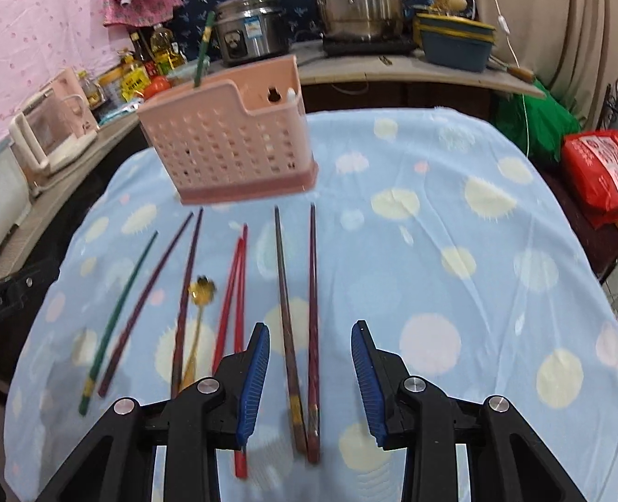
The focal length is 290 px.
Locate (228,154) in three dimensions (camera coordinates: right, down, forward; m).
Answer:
(-0.088, -0.106, 0.294)

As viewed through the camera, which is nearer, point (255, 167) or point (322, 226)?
point (322, 226)

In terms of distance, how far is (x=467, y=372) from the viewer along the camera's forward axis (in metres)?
0.17

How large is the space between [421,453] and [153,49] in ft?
4.08

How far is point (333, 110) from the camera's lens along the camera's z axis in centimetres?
73.6

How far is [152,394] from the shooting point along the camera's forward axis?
19.4 centimetres

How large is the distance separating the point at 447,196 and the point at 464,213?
0.098 ft

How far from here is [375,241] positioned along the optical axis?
0.850 feet

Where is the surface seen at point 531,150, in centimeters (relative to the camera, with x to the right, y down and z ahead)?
(67.8, -31.5, 64.5)

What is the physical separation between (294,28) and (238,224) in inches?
43.55

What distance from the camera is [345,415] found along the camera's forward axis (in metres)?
0.17

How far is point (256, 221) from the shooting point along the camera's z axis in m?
0.31

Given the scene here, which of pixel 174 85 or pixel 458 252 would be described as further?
pixel 174 85

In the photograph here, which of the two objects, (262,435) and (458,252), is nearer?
(262,435)

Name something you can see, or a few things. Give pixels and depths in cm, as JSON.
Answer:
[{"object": "gold metal spoon", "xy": [200, 295], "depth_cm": 24.6}]

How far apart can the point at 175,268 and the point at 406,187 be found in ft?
0.88

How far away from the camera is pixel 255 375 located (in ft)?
0.30

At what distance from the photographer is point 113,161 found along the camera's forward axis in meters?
0.62
